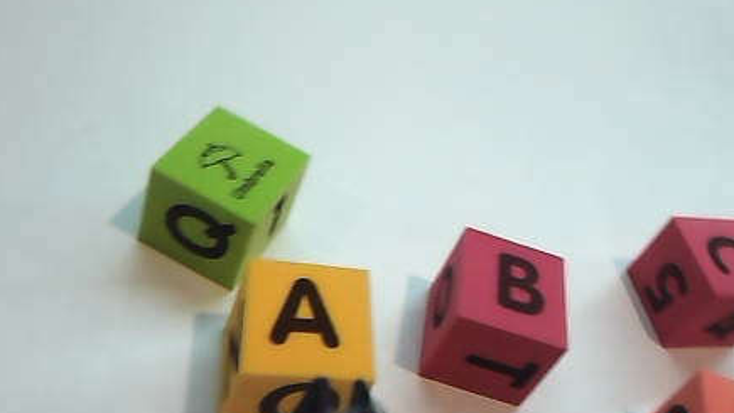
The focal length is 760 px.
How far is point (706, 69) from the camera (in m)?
0.656
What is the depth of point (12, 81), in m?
0.399
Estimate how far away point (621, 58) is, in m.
0.625
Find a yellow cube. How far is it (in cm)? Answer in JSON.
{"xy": [299, 327], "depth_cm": 29.0}
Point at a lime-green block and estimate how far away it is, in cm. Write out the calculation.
Pixel: (223, 186)
Edges: (180, 262), (256, 127)
Apparent size = √((256 − 180)² + (262 − 127)²) = 155 px
Real size ≈ 7.0 cm
Distance from the camera = focal length × real size ÷ apparent size = 760 × 7.0 ÷ 155 = 34.3 cm
